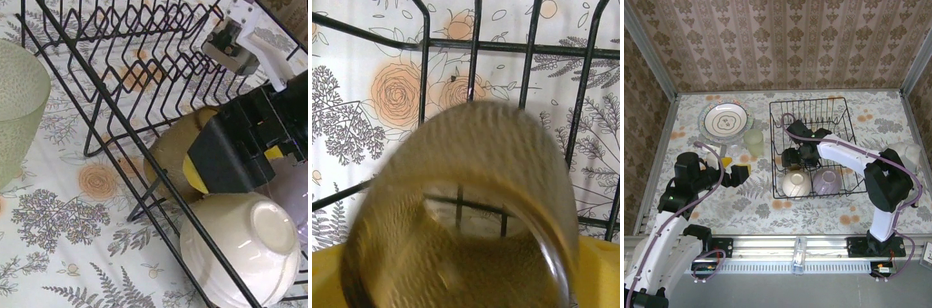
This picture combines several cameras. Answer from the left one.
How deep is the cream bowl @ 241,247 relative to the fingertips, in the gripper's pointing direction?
0.154 metres
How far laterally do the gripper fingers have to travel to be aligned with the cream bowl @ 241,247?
right 0.061 metres
